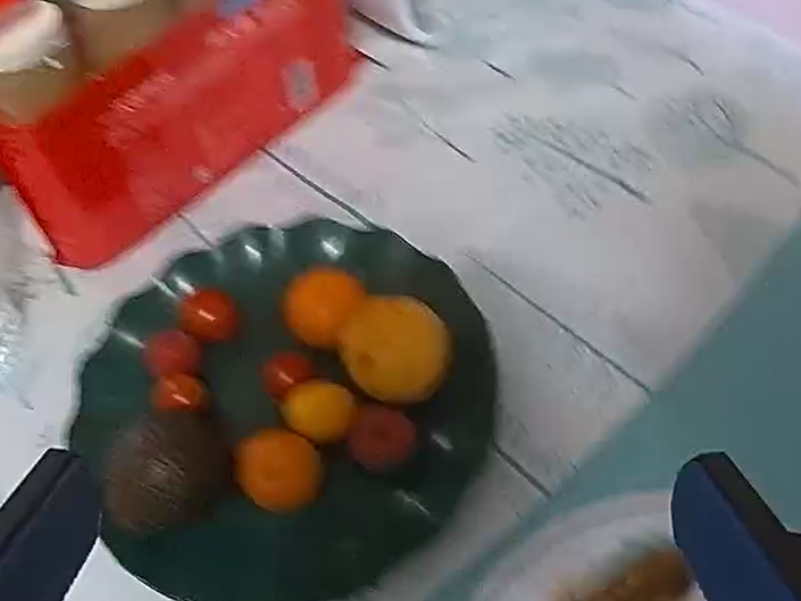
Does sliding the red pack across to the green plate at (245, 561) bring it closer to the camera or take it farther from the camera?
closer

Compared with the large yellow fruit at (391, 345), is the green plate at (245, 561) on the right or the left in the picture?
left

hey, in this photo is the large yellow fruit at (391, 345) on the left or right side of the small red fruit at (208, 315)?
right

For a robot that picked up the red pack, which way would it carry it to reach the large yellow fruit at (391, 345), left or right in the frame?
right

